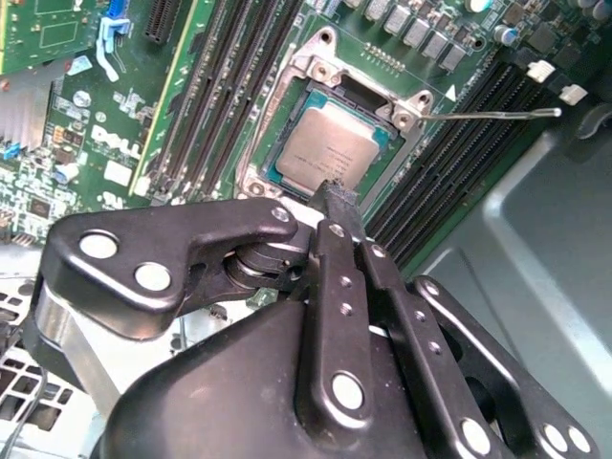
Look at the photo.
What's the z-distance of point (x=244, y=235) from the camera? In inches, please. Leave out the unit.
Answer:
3.8
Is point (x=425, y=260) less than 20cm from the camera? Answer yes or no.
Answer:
No.
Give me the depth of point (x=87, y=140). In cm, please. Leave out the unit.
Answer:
20.0
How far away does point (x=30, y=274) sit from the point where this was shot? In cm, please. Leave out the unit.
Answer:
27.2
